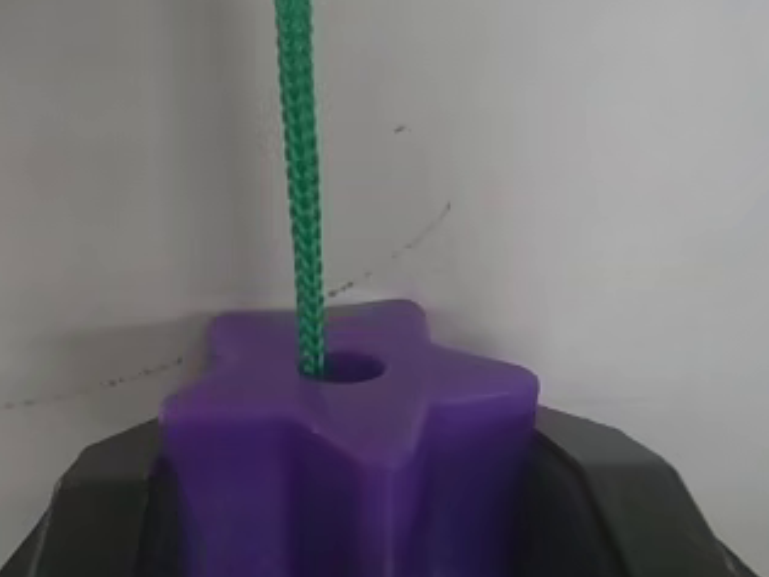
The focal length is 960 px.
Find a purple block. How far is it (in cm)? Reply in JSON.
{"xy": [344, 500], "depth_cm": 7.7}
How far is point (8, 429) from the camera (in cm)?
10.3
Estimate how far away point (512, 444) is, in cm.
8.3
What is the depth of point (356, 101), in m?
0.09
